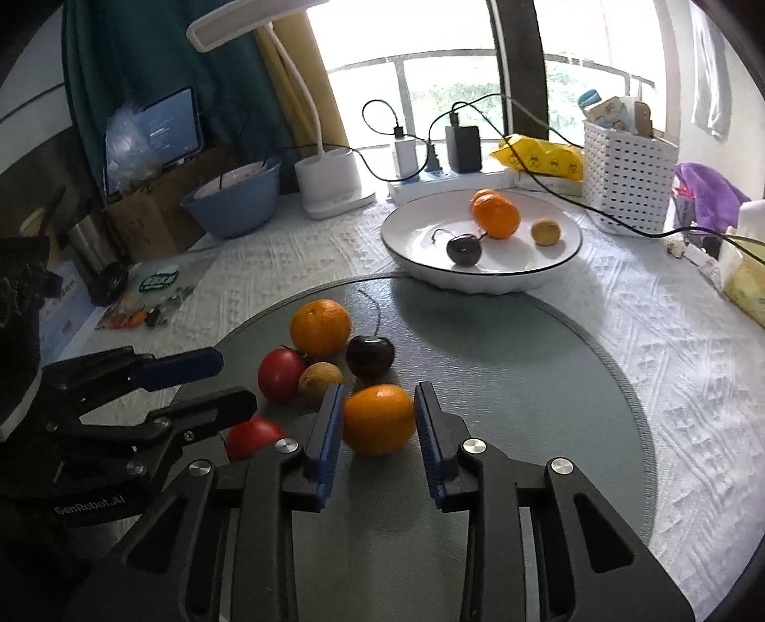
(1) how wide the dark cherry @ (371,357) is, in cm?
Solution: 2.6 cm
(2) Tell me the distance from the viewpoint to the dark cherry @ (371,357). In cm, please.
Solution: It's roughly 15.9 cm from the lens.
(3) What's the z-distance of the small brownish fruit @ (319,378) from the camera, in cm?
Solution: It's 15.2 cm away.
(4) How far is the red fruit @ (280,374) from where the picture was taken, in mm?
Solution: Around 156 mm.
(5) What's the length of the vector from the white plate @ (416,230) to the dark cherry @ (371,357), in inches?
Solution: My estimate is 6.5 in.
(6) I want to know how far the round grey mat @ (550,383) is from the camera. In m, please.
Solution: I'd estimate 0.141 m.
